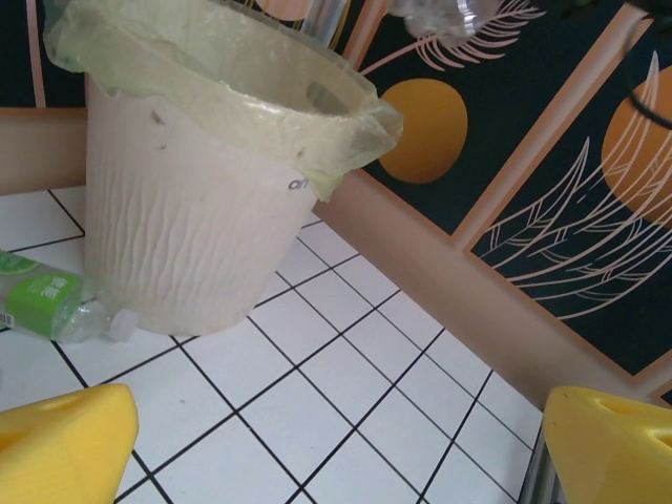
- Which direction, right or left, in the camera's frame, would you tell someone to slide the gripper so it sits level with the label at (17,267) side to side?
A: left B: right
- A
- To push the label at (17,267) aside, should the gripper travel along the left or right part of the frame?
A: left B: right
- A
